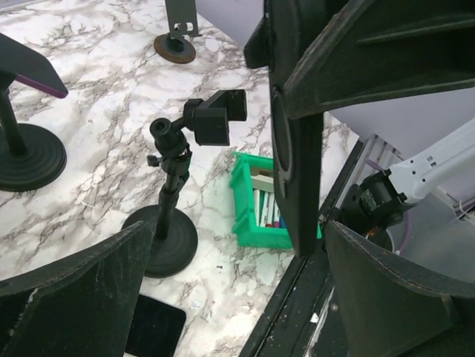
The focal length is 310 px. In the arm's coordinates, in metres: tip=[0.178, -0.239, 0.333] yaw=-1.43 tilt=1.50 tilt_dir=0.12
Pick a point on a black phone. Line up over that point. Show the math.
Black phone: at (158, 323)
Going straight down, the gripper lands at: (160, 337)
Gap right in the image ≈ -0.006 m
Gap up in the image ≈ 0.016 m
Image right, in the arm's axes = (cos(yaw), sin(yaw)) = (cos(-1.43), sin(-1.43)) = (0.140, -0.990)
Image up, in the arm's axes = (-sin(yaw), cos(yaw)) = (0.990, 0.140)
Move = gap right * image right + gap up * image up = -0.006 * (0.140, -0.990) + 0.016 * (0.990, 0.140) = (0.015, 0.008) m
New position = tip + move = (0.178, -0.239) + (0.015, 0.008) = (0.193, -0.231) m
Length of the move = sqrt(0.015^2 + 0.008^2) = 0.017 m
Lined up before the move (within 0.02 m)? 0.017 < 0.02, so yes
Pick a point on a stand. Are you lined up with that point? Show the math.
Stand: at (207, 119)
Going straight down, the gripper lands at: (160, 337)
Gap right in the image ≈ -0.019 m (measured in the arm's xy plane; from this camera angle, the point appears right of the landing spot)
Gap up in the image ≈ 0.093 m
Image right, in the arm's axes = (cos(yaw), sin(yaw)) = (cos(-1.43), sin(-1.43)) = (0.140, -0.990)
Image up, in the arm's axes = (-sin(yaw), cos(yaw)) = (0.990, 0.140)
Move = gap right * image right + gap up * image up = -0.019 * (0.140, -0.990) + 0.093 * (0.990, 0.140) = (0.089, 0.032) m
New position = tip + move = (0.178, -0.239) + (0.089, 0.032) = (0.267, -0.207) m
Length of the move = sqrt(0.089^2 + 0.032^2) = 0.095 m
Lined up (within 0.02 m)? 0.095 >= 0.02, so no
